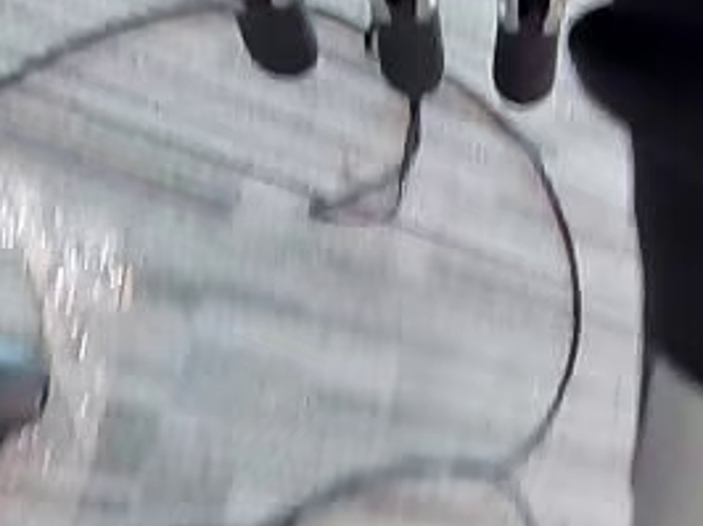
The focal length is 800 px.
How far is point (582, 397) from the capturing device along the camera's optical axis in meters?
0.681

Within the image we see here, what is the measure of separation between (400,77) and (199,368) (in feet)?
1.379

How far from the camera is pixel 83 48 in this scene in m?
0.574

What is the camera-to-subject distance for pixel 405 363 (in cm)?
63.4

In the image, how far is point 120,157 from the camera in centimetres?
57.8

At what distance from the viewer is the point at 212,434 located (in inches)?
23.19

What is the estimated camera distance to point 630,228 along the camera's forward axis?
0.706 metres

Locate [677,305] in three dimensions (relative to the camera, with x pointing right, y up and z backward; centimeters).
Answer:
(2.8, -0.4, -6.5)

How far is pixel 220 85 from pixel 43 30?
113 mm

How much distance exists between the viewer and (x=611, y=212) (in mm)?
701

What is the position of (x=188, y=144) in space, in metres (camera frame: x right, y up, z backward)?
(-0.111, 0.084, -0.592)

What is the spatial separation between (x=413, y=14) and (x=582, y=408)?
57.0cm

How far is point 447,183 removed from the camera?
2.142 feet

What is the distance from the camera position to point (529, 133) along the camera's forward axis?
68.0 centimetres

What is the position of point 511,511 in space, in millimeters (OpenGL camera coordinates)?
(133, -207, -655)

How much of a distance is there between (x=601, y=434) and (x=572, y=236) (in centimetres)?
17.9

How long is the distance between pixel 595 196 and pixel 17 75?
1.500ft

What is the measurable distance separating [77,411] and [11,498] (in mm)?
61
